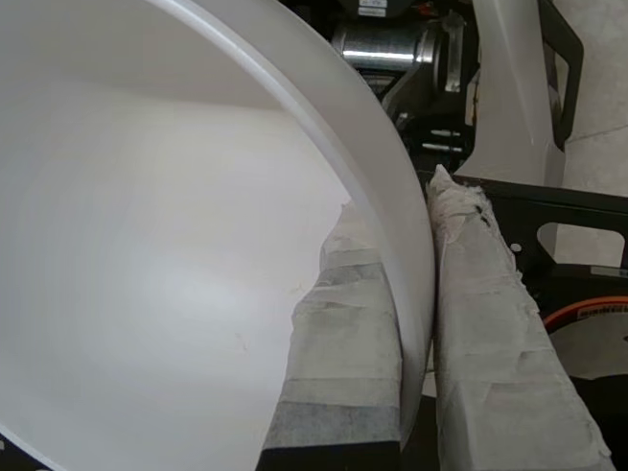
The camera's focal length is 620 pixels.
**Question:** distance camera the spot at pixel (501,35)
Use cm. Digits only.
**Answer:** 82.0

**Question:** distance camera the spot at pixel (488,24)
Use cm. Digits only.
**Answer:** 82.5

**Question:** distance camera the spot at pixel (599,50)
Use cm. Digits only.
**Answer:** 100.0

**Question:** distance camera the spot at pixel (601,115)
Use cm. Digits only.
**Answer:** 105.0

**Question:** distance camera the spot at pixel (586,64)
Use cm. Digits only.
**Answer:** 102.0

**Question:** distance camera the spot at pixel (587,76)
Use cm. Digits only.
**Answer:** 102.7

